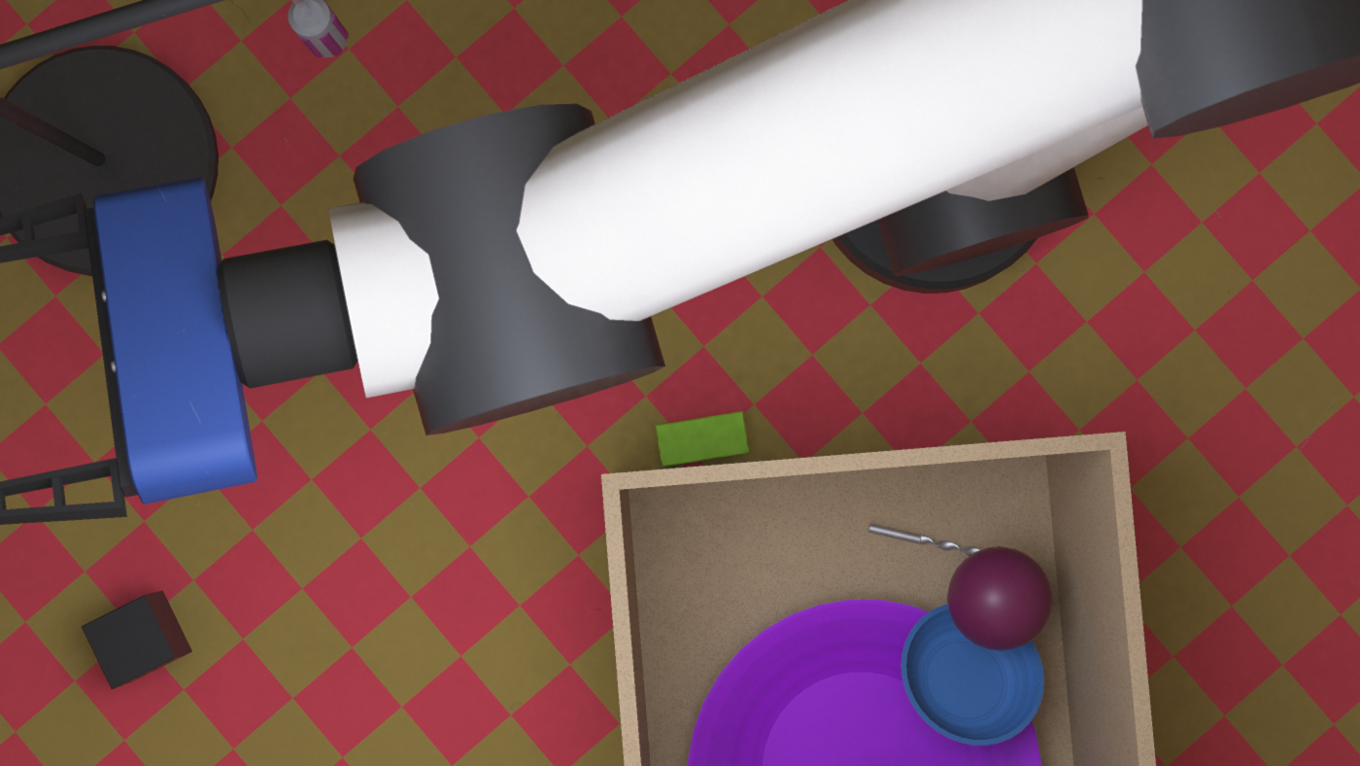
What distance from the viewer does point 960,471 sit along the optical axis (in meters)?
1.11

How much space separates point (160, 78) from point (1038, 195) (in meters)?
0.51

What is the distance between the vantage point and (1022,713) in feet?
3.46

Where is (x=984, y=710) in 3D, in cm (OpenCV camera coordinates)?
(17.0, 18.2, 106.3)

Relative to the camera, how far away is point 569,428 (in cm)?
111.2

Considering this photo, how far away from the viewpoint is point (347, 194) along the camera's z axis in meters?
1.12

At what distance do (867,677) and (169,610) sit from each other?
1.329ft

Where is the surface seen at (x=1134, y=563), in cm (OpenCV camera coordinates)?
(22.4, 8.9, 93.9)

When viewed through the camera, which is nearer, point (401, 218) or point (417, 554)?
point (401, 218)

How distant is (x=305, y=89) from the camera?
112.1 centimetres

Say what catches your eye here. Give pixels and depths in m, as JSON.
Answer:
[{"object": "ball", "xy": [1000, 598], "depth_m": 1.017}, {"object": "bowl", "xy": [969, 682], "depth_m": 1.068}]

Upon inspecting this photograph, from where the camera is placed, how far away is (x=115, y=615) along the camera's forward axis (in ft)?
3.50

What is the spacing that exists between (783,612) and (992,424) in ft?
0.54

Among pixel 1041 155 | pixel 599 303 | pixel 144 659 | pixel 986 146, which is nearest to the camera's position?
pixel 986 146

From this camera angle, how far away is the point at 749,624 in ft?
3.62

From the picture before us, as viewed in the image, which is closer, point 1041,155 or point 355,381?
point 1041,155

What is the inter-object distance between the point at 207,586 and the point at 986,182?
1.677 feet

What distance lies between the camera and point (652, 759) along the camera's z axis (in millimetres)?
1101
